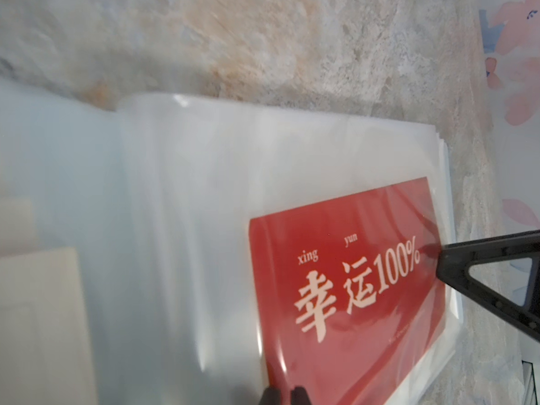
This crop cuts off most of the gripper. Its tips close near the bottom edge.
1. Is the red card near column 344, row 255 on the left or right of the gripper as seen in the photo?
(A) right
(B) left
(A)
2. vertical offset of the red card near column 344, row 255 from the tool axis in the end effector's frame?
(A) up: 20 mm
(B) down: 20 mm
(A)
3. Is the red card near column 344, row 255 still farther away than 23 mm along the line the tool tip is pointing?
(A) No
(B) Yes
(B)
